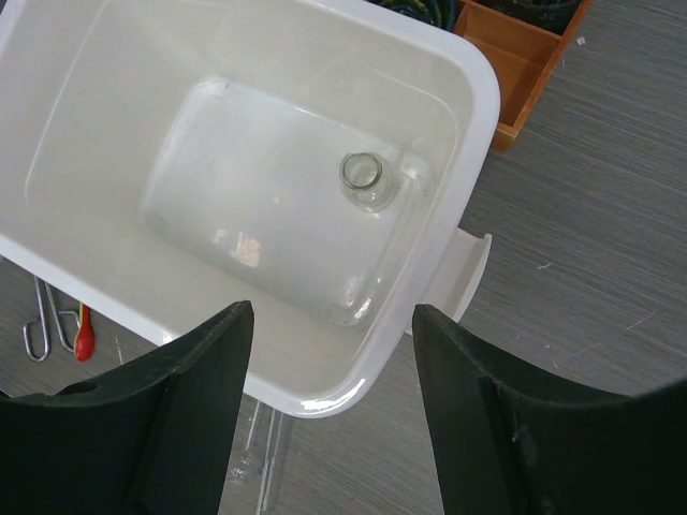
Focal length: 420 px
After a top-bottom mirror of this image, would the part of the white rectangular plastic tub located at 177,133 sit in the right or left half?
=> left
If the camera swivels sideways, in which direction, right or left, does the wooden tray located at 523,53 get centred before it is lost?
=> right
